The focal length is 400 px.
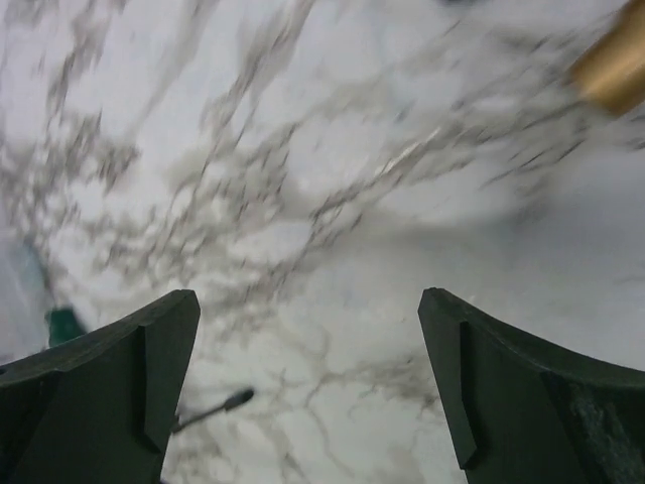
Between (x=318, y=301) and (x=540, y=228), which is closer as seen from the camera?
(x=540, y=228)

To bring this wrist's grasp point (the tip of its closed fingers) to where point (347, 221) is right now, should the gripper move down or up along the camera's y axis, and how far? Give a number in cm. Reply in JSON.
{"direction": "up", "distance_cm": 3.2}

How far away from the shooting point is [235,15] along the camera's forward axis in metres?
0.23

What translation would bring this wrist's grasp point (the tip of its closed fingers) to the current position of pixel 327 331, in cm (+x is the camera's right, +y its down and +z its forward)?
(0.7, 3.5, 9.9)

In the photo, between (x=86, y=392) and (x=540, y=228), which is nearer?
(x=86, y=392)

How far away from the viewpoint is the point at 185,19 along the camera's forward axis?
24.8cm

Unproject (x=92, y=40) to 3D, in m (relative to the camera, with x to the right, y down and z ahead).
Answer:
(-0.181, -0.158, 0.304)

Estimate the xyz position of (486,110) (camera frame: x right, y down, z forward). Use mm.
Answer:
(70, -58, 170)

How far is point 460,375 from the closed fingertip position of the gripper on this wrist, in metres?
0.06

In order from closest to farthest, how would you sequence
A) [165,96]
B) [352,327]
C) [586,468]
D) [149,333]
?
[586,468] → [149,333] → [352,327] → [165,96]

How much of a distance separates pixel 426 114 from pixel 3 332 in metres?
0.63

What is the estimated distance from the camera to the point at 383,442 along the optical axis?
0.25 metres

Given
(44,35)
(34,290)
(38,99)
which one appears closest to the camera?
(44,35)

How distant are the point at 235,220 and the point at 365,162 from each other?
4.15 inches

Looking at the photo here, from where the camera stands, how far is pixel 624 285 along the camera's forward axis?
158 mm

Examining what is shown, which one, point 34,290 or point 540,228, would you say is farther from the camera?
point 34,290

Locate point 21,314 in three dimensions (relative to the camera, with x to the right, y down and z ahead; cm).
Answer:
(-37.6, 8.7, 48.5)

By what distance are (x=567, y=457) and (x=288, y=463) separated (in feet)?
0.92

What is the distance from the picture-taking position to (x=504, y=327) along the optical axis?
0.324 ft

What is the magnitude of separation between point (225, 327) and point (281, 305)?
6.5cm

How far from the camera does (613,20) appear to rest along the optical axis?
5.54 inches

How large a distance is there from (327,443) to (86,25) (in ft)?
1.19

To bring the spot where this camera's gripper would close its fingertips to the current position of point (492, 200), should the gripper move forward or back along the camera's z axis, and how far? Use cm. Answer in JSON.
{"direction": "forward", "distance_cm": 2.9}

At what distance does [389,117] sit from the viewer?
194 mm

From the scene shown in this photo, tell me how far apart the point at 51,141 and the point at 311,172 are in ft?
0.98

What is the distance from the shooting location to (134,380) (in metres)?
0.10

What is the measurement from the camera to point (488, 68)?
6.51 inches
